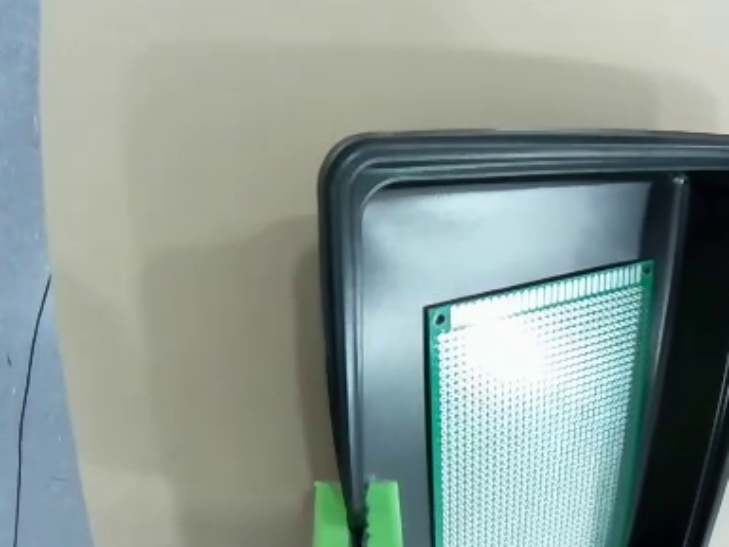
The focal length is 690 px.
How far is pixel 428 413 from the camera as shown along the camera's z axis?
159 millimetres

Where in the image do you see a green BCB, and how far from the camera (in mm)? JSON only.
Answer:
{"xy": [540, 421], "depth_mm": 175}

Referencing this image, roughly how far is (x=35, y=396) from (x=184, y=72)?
1002 mm

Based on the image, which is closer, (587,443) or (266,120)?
(266,120)

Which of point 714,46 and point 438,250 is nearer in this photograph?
point 438,250

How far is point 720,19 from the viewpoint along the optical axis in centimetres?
19.1

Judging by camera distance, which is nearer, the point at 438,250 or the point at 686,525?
the point at 438,250

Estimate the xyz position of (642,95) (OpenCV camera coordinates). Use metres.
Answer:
(0.082, -0.054, 0.187)

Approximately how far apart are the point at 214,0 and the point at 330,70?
31 mm

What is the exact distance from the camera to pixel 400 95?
0.162m

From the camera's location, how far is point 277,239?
0.526 ft

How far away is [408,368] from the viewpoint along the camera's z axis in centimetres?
15.3

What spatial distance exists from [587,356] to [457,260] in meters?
0.052

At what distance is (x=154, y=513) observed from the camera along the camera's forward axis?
16.6 cm

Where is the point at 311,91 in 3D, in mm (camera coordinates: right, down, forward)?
(-12, -42, 154)

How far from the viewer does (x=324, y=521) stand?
129mm

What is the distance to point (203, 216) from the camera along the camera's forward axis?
15.3 centimetres

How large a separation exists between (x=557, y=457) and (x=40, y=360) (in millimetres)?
978
